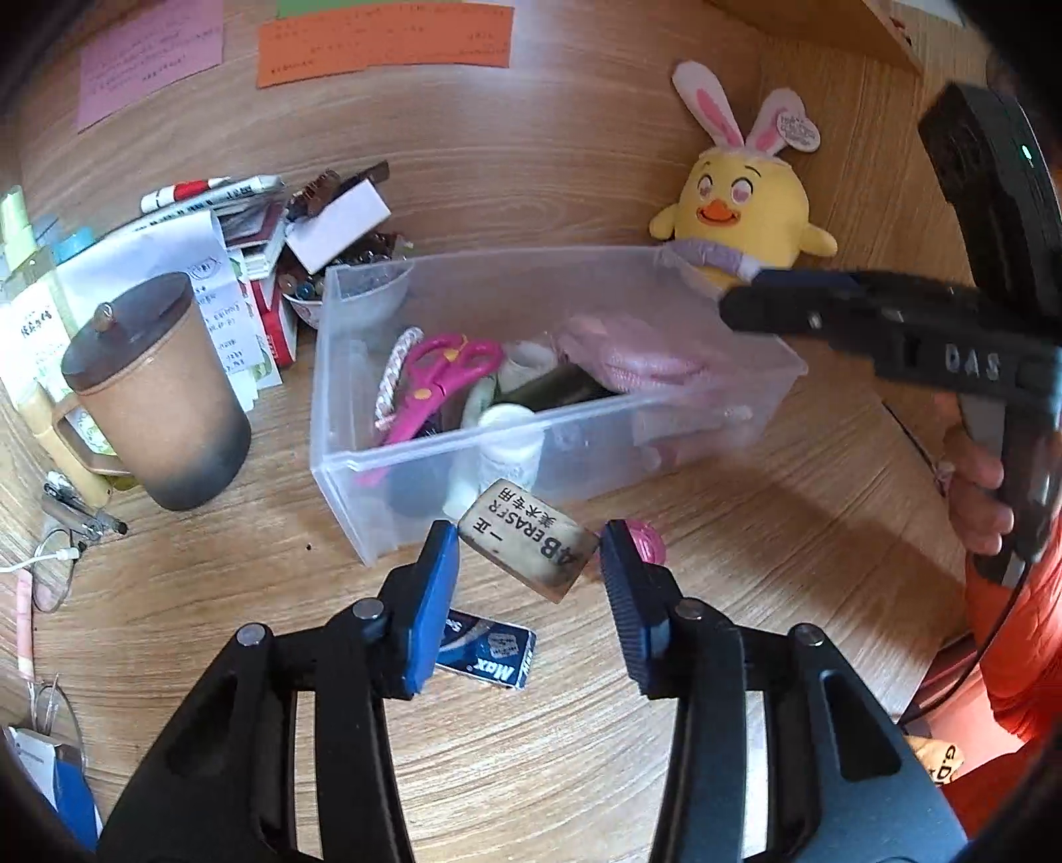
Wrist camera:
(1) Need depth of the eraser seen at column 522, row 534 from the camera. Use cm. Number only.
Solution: 12.1
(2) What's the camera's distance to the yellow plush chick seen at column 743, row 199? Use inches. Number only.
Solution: 11.9
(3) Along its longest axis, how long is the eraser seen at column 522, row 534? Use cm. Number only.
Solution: 3.9
